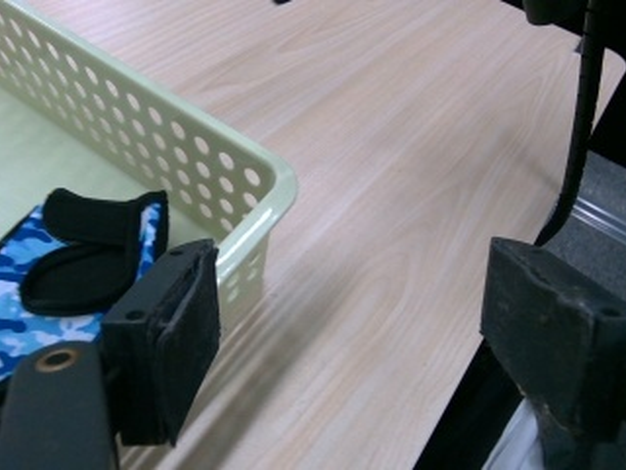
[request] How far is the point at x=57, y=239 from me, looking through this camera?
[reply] approximately 21.3 cm
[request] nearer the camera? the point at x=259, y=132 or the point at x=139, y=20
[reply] the point at x=259, y=132
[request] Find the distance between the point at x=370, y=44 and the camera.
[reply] approximately 40.5 cm
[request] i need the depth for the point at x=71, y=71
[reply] approximately 23.0 cm
